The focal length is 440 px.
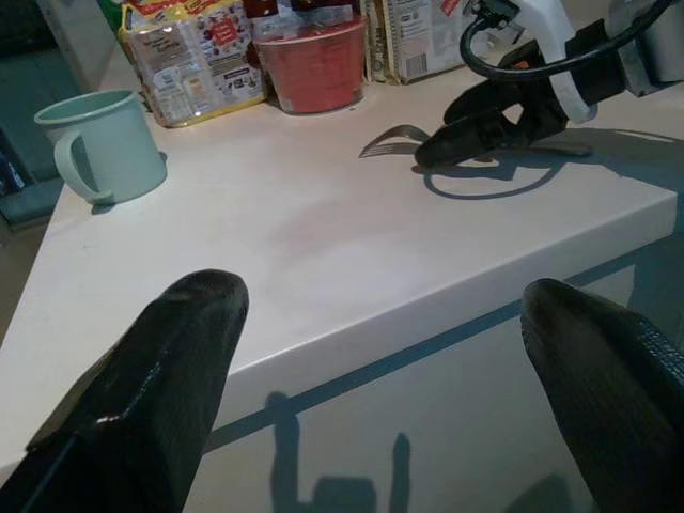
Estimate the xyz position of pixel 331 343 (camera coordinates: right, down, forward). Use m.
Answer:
(-0.008, 0.045, 0.219)

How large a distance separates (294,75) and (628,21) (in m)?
0.321

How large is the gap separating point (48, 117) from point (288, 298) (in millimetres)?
282

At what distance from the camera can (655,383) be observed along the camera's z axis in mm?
61

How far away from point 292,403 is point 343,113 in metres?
0.332

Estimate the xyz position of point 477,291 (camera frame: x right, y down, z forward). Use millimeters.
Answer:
(71, 20, 239)

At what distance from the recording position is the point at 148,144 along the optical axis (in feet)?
1.256

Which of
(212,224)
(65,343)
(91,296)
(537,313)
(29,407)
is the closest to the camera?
(537,313)

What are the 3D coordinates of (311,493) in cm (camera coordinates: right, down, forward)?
(-2.7, 18.0, 32.5)

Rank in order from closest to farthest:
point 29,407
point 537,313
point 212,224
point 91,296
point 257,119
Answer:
point 537,313
point 29,407
point 91,296
point 212,224
point 257,119

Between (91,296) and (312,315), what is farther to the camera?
(91,296)

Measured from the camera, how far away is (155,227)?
13.17 inches

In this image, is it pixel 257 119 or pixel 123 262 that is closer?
pixel 123 262

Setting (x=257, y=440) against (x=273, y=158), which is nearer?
(x=257, y=440)

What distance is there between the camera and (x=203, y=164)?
0.424 meters

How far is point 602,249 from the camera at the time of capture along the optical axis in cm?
26.1

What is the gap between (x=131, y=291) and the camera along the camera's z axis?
27.1cm

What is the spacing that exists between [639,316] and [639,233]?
23.3 cm

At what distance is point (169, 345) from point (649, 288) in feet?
1.206

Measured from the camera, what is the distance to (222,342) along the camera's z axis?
0.087m

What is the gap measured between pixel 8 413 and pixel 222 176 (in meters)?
0.242

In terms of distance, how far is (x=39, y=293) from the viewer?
0.285 meters

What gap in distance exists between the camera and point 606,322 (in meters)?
0.073
